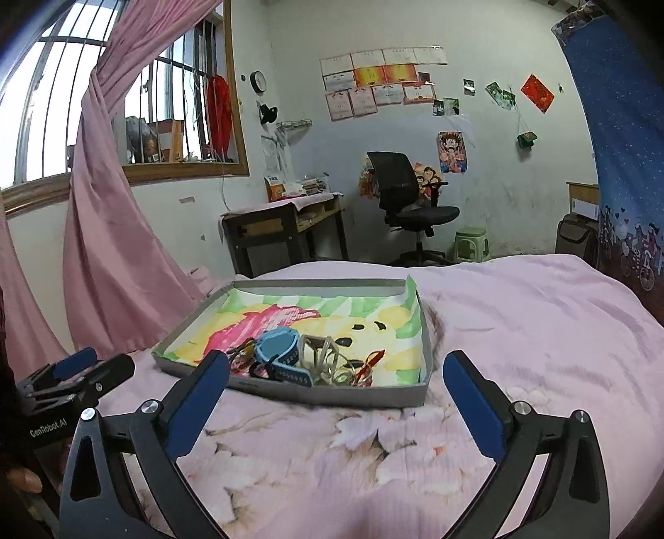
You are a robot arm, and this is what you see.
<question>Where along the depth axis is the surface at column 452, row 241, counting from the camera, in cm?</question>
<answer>208.2cm</answer>
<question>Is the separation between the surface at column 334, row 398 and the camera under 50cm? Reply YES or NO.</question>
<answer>YES</answer>
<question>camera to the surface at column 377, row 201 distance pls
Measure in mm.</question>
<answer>2120mm</answer>
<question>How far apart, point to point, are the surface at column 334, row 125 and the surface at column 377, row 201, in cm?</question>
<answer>79.2cm</answer>
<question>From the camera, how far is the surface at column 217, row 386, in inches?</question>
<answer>3.6in</answer>
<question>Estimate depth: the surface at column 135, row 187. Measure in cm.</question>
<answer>65.8cm</answer>
